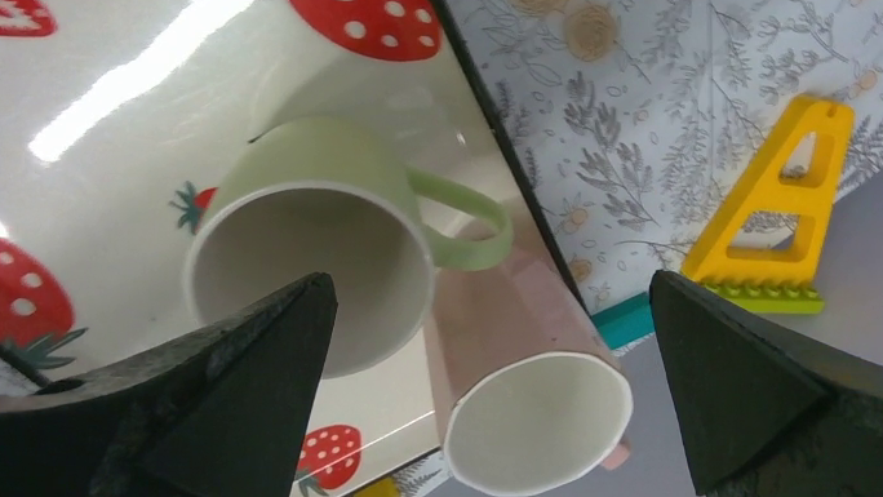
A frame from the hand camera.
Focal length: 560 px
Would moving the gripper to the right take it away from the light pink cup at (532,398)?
No
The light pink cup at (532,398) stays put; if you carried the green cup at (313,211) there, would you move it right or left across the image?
right
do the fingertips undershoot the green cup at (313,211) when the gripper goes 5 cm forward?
Yes
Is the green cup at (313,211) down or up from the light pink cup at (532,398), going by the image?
up
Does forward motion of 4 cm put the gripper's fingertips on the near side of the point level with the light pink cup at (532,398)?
No
